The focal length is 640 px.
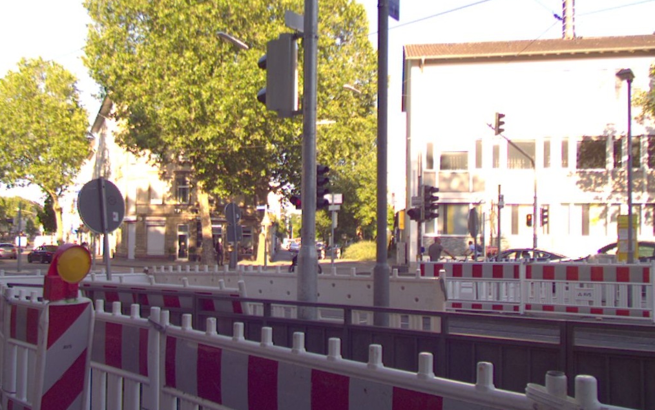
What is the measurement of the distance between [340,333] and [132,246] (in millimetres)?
45421

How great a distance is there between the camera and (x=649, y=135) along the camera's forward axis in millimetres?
37869

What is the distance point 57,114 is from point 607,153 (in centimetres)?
4398

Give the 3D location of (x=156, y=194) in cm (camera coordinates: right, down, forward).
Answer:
(-1426, -80, 5261)

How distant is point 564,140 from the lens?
41.9 m

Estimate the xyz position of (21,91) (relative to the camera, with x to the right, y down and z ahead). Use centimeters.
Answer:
(-2859, -1031, 5821)

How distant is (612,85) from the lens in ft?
125

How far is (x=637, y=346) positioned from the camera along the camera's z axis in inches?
375

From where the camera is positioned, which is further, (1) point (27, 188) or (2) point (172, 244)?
(1) point (27, 188)

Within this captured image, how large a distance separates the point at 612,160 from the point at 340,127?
16283mm

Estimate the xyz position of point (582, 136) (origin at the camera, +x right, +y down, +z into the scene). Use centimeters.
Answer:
(1428, -370, 3814)

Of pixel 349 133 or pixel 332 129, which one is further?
pixel 349 133

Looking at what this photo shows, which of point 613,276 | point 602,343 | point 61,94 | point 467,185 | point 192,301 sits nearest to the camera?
point 192,301

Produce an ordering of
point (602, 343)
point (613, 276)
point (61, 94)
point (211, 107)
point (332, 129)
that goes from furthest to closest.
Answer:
1. point (61, 94)
2. point (332, 129)
3. point (211, 107)
4. point (613, 276)
5. point (602, 343)

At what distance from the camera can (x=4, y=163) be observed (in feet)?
188

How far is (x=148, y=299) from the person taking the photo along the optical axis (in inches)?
219

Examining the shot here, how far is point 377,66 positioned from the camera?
4.46 meters

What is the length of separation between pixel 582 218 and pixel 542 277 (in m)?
28.4

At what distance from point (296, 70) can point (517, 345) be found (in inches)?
243

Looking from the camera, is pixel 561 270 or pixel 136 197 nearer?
pixel 561 270

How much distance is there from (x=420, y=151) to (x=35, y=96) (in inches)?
1585

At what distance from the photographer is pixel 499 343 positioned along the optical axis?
9704mm

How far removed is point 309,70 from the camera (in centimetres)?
489
